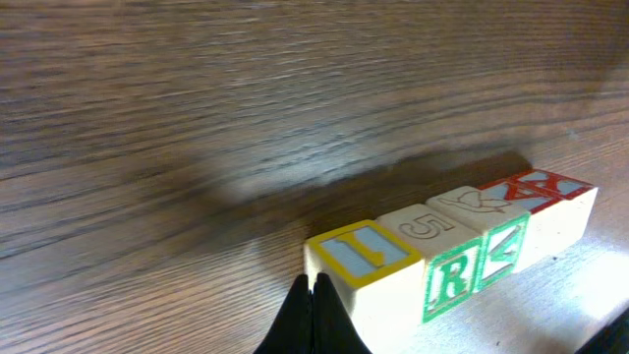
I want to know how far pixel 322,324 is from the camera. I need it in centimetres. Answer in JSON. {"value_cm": 6.7}
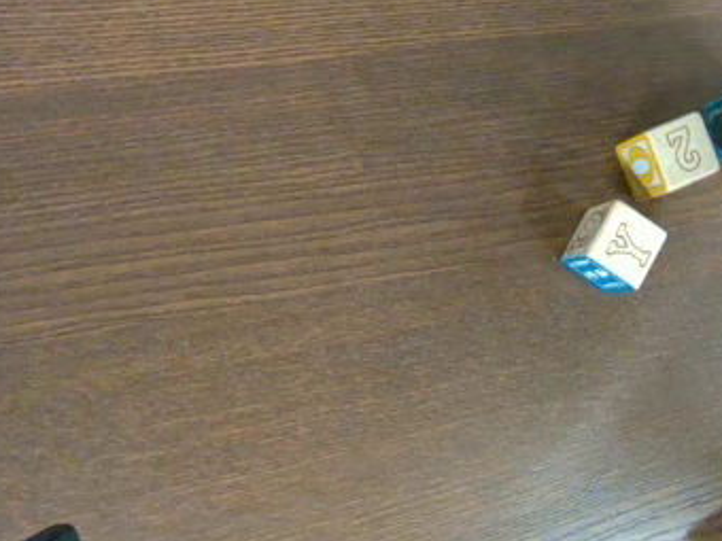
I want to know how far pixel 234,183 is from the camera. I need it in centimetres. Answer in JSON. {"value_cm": 31.5}
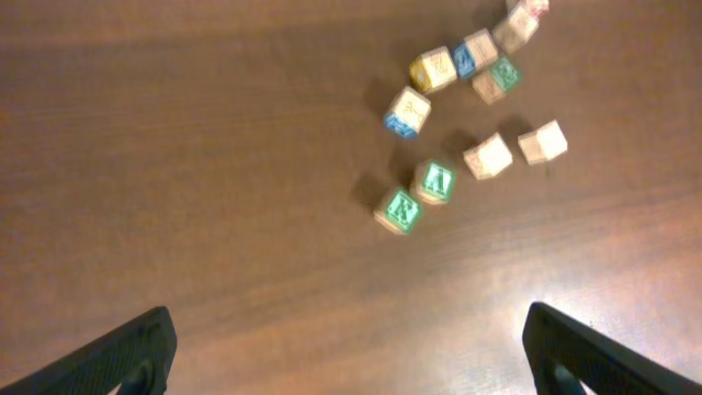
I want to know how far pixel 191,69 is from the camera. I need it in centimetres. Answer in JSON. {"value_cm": 32.9}
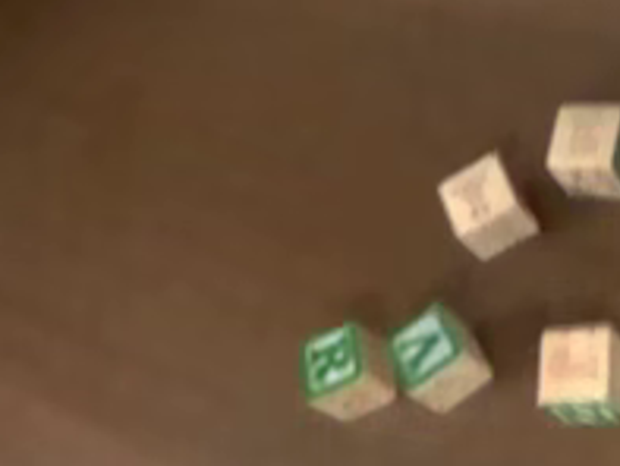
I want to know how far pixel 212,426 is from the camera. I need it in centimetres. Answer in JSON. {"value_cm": 51.7}
